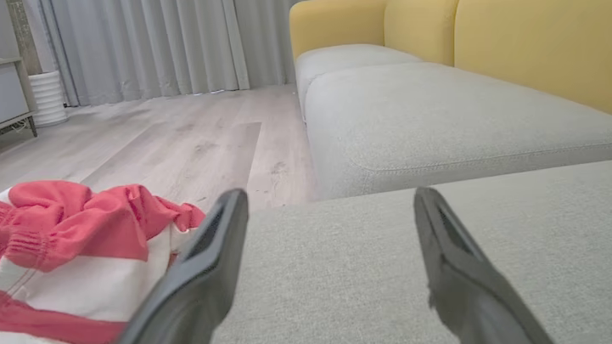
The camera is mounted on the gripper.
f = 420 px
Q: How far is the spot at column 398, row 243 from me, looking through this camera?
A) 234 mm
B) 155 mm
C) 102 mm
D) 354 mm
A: D
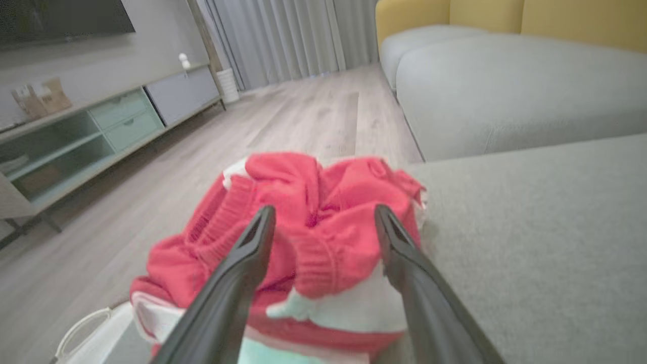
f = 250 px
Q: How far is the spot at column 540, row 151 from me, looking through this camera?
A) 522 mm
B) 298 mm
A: B
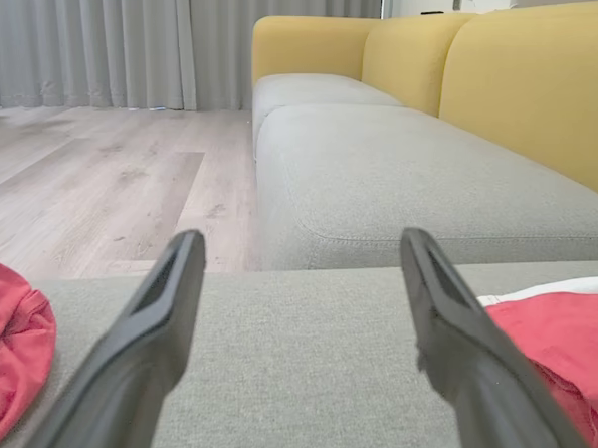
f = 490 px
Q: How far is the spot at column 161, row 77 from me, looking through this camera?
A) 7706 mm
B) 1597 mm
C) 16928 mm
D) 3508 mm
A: D
